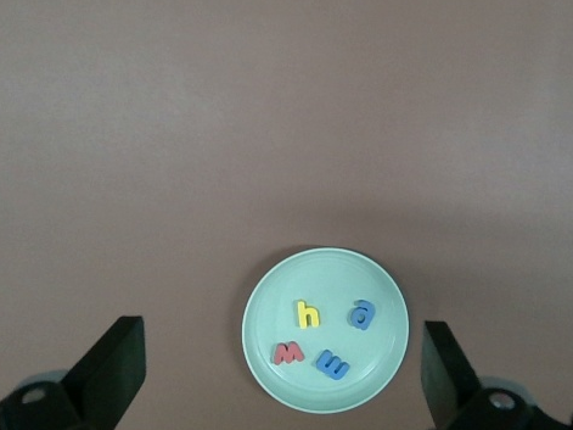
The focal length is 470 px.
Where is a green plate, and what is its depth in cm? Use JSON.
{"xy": [269, 307], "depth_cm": 57.3}
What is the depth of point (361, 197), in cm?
58.7
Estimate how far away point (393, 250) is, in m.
0.592
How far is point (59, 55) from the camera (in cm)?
54.8
